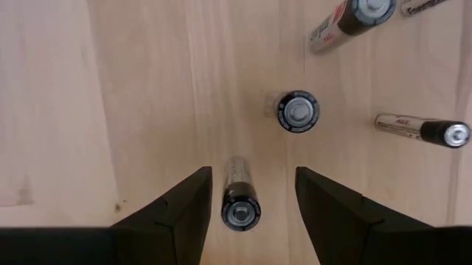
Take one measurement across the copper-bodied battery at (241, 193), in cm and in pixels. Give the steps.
Actual size ≈ 1.2 cm
Endpoints: (223, 193), (255, 193)
Size in the image = 255 − 223 = 32 px
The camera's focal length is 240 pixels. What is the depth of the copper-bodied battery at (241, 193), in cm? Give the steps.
Distance from the camera = focal length × actual size ÷ size in the image = 240 × 1.2 ÷ 32 = 9.0 cm
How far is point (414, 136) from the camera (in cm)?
10.4
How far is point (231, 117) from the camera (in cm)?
13.3
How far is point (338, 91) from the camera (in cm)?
13.2
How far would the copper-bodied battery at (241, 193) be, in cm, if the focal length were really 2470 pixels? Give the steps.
Distance from the camera = focal length × actual size ÷ size in the image = 2470 × 1.2 ÷ 32 = 92.6 cm
